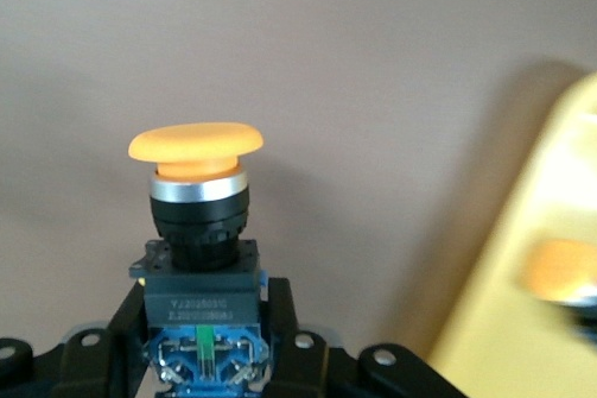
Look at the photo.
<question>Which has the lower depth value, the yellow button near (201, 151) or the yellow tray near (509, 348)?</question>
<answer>The yellow button</answer>
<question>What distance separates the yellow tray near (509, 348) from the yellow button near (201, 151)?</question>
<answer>26.7 cm</answer>
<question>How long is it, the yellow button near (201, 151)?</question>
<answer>3.8 cm</answer>
